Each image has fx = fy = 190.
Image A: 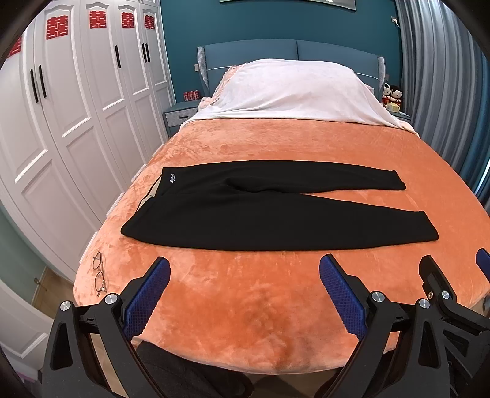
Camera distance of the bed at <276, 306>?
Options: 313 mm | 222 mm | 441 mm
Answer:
313 mm
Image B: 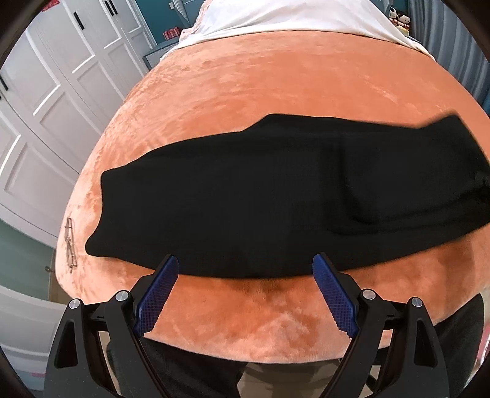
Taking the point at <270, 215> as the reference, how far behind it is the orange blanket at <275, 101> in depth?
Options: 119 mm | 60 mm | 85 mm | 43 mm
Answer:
119 mm
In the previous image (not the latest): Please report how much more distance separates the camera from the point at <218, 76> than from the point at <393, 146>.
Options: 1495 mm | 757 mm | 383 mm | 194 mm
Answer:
757 mm
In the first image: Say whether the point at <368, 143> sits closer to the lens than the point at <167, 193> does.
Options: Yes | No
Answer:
No
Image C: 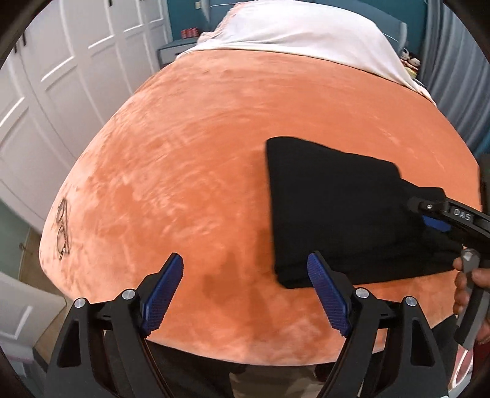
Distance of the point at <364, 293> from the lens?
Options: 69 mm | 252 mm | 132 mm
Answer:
69 mm
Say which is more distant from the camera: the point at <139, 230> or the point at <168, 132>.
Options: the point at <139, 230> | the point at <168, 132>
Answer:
the point at <168, 132>
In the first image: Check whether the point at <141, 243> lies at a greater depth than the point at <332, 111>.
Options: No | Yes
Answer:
No
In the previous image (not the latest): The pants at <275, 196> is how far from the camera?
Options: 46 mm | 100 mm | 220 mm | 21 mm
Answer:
220 mm
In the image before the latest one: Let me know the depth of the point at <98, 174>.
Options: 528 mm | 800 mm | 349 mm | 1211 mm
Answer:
349 mm
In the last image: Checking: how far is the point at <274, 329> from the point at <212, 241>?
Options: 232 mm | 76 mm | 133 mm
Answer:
133 mm
